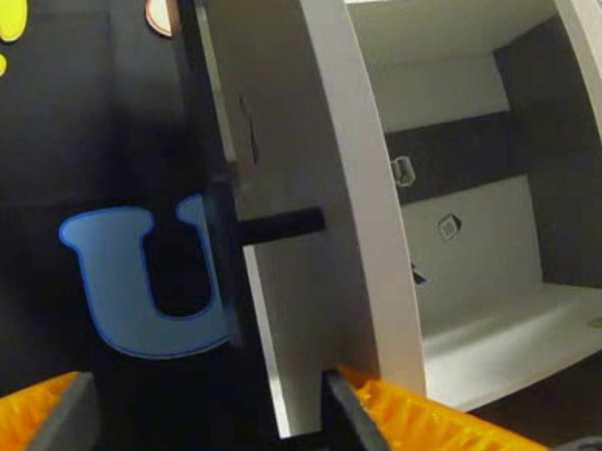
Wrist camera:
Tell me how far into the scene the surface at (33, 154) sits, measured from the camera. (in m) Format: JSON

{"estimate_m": 0.710}

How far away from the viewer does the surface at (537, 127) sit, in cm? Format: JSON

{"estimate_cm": 71.0}

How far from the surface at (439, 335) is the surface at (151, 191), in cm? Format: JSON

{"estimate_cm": 51.6}

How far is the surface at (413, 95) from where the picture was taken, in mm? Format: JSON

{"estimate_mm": 707}

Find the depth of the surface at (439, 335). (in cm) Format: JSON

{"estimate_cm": 66.9}

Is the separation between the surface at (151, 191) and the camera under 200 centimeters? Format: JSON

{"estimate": true}

